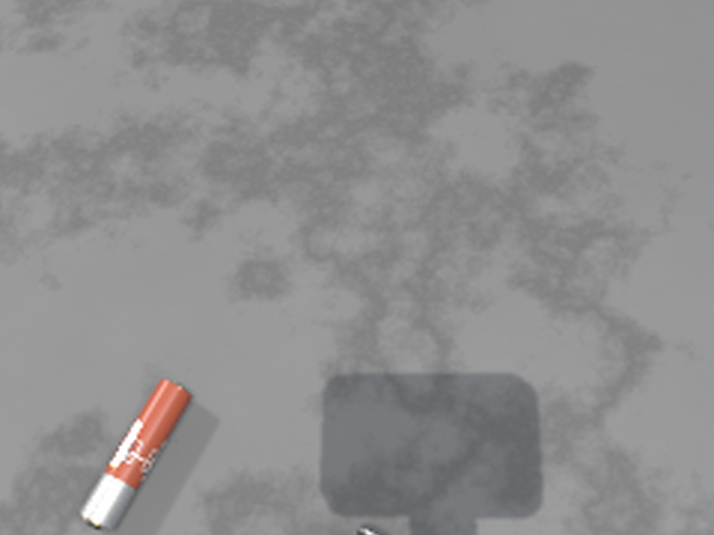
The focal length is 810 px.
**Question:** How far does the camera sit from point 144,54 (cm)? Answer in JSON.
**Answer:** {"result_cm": 31}

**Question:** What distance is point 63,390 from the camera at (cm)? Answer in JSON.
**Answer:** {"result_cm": 24}

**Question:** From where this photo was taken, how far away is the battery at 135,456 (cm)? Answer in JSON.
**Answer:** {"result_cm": 22}

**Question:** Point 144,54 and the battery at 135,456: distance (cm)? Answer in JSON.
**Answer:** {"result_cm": 16}

